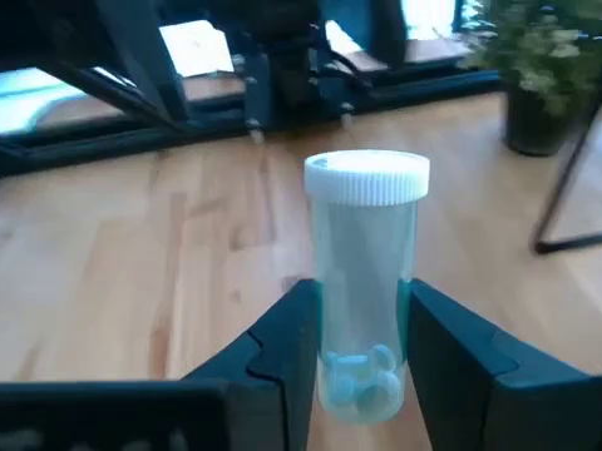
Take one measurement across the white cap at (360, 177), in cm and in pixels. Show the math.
True size ≈ 2.7 cm
Edges: (305, 177), (428, 177)
Apparent size = 428 - 305 = 123 px
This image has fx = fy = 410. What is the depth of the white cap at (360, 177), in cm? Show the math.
Depth = focal length · true size / apparent size = 410 · 2.7 / 123 = 9.0 cm
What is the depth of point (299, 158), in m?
0.44
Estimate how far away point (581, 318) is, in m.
0.28
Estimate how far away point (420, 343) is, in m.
0.09
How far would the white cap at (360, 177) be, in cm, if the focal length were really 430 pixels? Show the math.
Depth = focal length · true size / apparent size = 430 · 2.7 / 123 = 9.4 cm
